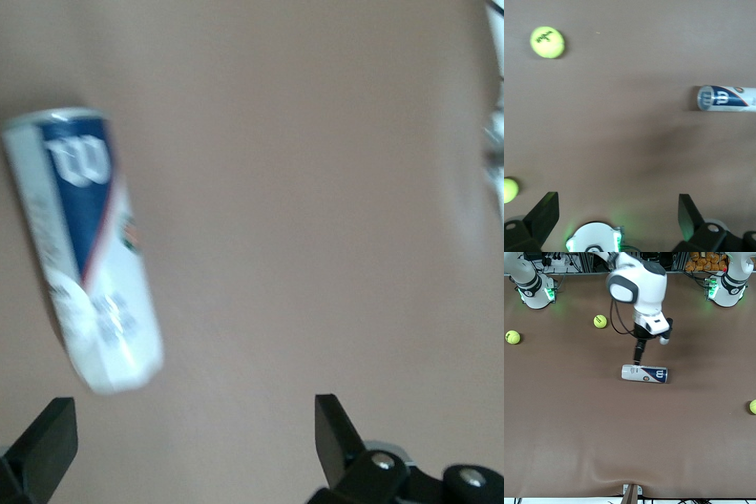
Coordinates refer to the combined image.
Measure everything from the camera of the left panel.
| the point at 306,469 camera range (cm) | 48.2 |
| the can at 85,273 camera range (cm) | 28.6 |
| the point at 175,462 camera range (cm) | 40.7 |
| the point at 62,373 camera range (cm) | 34.8 |
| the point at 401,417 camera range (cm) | 53.7 |
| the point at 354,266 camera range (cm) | 47.1 |
